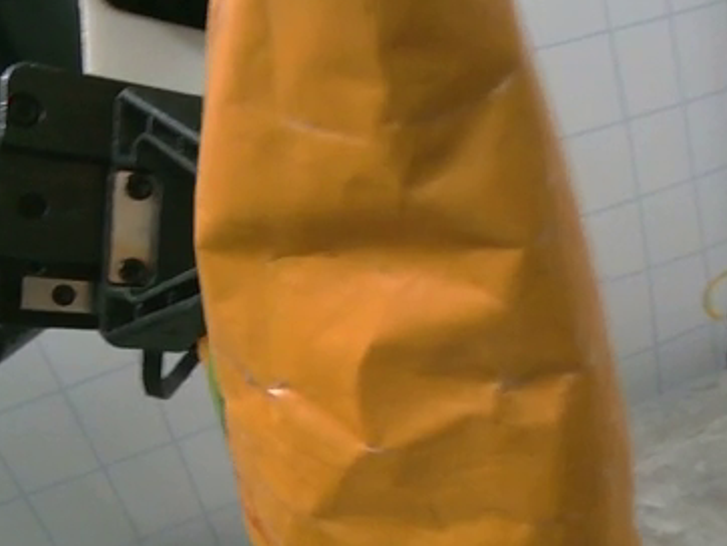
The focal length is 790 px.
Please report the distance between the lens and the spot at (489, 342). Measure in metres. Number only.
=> 0.061
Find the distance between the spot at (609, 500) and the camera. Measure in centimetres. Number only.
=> 7.1
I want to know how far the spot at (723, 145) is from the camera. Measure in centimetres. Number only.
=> 82.0
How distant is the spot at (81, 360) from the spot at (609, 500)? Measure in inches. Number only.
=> 28.1
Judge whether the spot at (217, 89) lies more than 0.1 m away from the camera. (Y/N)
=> N
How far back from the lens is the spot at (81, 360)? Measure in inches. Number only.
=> 28.6
